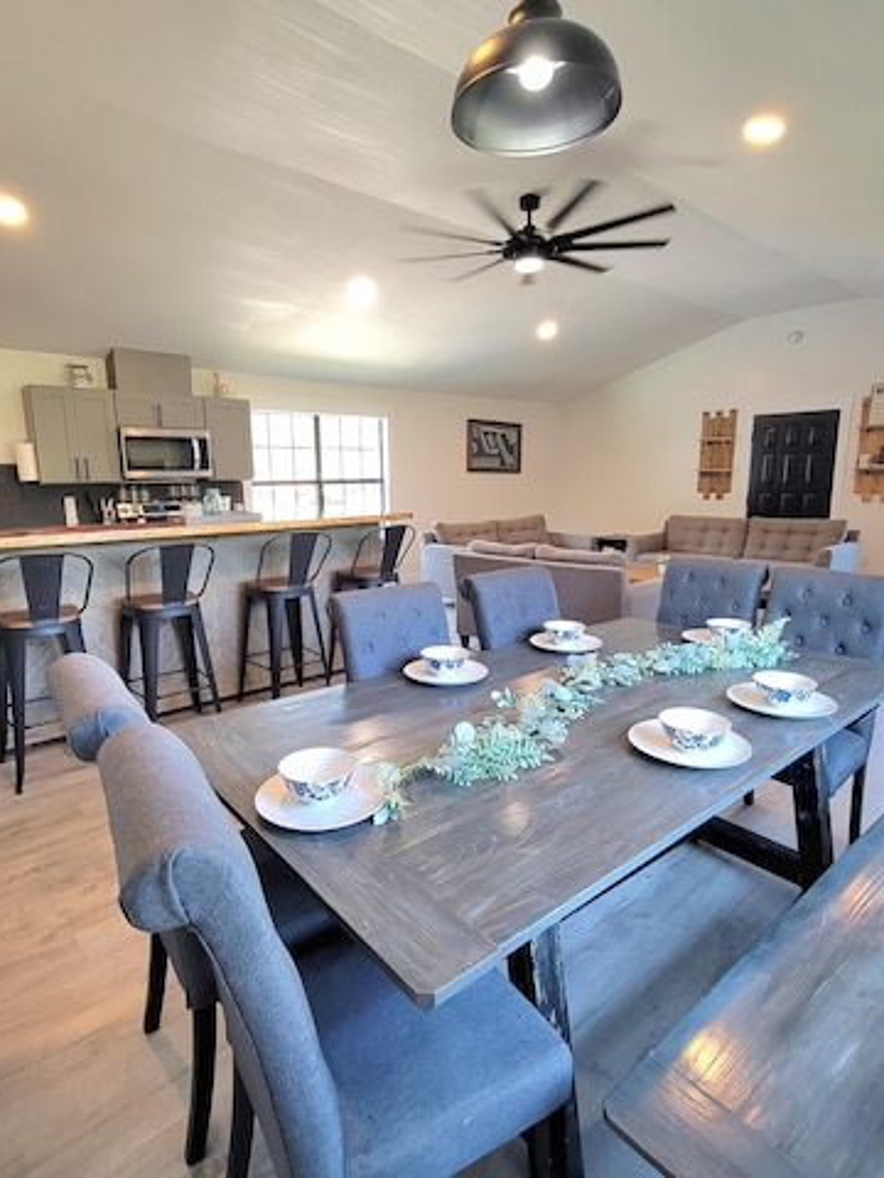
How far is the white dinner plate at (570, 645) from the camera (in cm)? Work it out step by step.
Edges: (528, 642), (602, 646)
True size: about 25.7 cm
Size in pixels = sqrt((602 - 528)^2 + (646 - 642)^2) = 74 px
Focal length: about 630 px
Distance from the camera = focal length * true size / size in pixels = 630 * 25.7 / 74 = 218.8 cm
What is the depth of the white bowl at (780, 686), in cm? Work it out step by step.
Edges: (753, 682), (816, 683)
True size: about 16.1 cm
Size in pixels = sqrt((816 - 753)^2 + (683 - 682)^2) = 63 px
Distance from the camera = focal length * true size / size in pixels = 630 * 16.1 / 63 = 161.0 cm
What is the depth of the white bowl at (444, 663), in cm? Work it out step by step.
Edges: (420, 657), (468, 657)
True size: about 14.0 cm
Size in pixels = 468 - 420 = 48 px
Distance from the camera = focal length * true size / size in pixels = 630 * 14.0 / 48 = 183.8 cm
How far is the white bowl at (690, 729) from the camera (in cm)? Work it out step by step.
Edges: (659, 724), (730, 724)
True size: about 15.3 cm
Size in pixels = 730 - 659 = 71 px
Distance from the camera = focal length * true size / size in pixels = 630 * 15.3 / 71 = 135.8 cm
